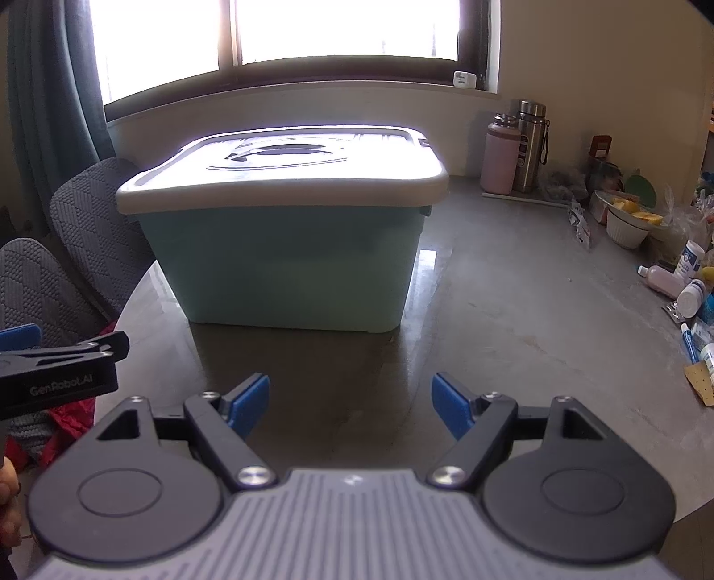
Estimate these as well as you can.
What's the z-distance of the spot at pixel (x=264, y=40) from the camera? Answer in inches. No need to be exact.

About 29 in

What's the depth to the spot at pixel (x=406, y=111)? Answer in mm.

About 717 mm

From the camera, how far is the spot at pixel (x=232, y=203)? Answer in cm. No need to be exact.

About 24 cm

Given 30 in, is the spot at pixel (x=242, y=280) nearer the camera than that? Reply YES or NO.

YES

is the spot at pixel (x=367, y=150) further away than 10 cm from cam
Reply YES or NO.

YES

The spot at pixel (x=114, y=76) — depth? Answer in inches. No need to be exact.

About 30 in

